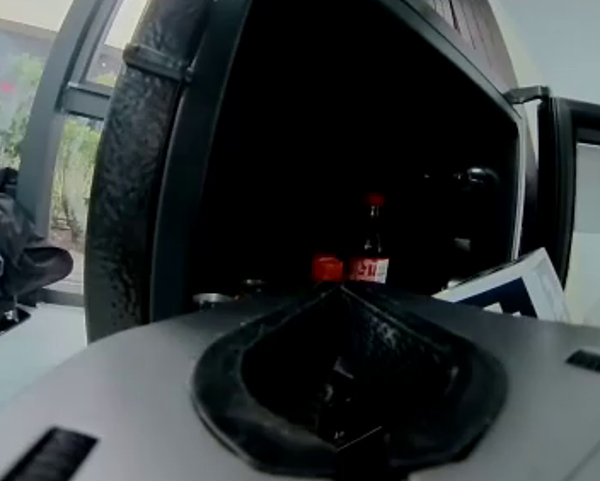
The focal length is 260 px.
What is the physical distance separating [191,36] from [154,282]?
0.086 m

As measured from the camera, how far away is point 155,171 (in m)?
0.078

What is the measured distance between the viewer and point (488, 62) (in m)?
0.463

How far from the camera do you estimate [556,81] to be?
0.778 m

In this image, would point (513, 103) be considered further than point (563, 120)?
Yes

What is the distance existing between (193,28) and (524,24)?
1.940 metres

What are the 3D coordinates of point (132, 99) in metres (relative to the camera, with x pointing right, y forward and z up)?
(-0.056, 0.067, 0.041)

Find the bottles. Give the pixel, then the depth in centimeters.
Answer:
(374, 249), 32.7 centimeters

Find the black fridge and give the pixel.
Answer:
[300,70]

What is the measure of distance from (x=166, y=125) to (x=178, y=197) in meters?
0.024

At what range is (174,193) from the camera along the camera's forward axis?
0.274 ft

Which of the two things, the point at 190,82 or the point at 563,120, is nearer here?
the point at 190,82

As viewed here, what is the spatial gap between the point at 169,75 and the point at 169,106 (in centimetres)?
1.0

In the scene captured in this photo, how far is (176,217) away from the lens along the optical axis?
0.086 m

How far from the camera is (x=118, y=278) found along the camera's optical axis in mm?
82

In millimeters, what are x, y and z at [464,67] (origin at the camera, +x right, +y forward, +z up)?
(128, 142, 128)

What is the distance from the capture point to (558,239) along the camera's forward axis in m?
0.200

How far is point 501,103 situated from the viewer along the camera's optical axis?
18.4 centimetres

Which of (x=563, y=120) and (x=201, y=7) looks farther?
(x=563, y=120)
